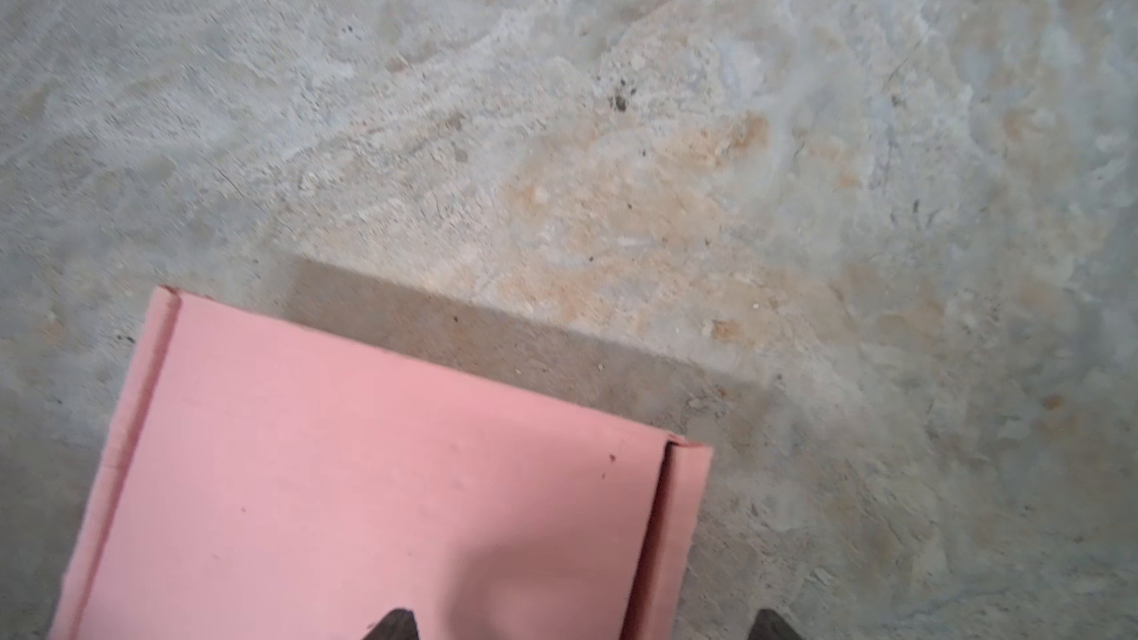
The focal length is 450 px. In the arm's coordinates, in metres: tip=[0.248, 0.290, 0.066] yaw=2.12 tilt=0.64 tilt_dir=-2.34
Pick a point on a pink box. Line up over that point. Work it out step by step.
Pink box: at (328, 480)
Going straight down, the gripper lands at: (574, 622)
Gap right in the image ≈ -0.064 m
Gap up in the image ≈ 0.029 m
Image right, in the arm's axes = (cos(yaw), sin(yaw)) = (cos(2.12), sin(2.12)) = (-0.522, 0.853)
Image up, in the arm's axes = (-sin(yaw), cos(yaw)) = (-0.853, -0.522)
Move = gap right × image right + gap up × image up = -0.064 × (-0.522, 0.853) + 0.029 × (-0.853, -0.522) = (0.009, -0.070) m
Target = tip + move = (0.248, 0.290) + (0.009, -0.070) = (0.257, 0.220) m
Distance to move = √(0.009² + (-0.070)²) = 0.071 m
Lined up before moving (within 0.02 m)? 0.071 ≥ 0.02, so no
